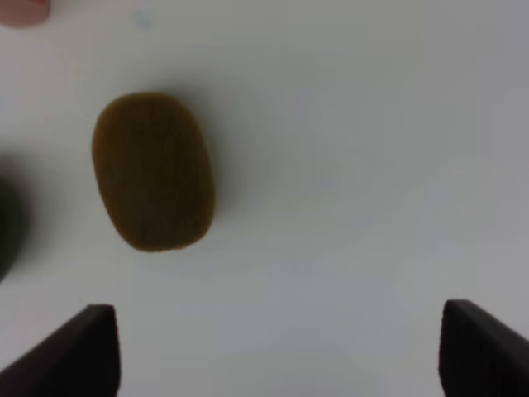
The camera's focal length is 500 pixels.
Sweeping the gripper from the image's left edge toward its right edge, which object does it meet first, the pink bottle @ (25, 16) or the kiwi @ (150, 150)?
The pink bottle.

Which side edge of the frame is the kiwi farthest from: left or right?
Right.

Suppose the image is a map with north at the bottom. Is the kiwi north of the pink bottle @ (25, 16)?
Yes.

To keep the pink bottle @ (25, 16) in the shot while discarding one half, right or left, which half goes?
Right.

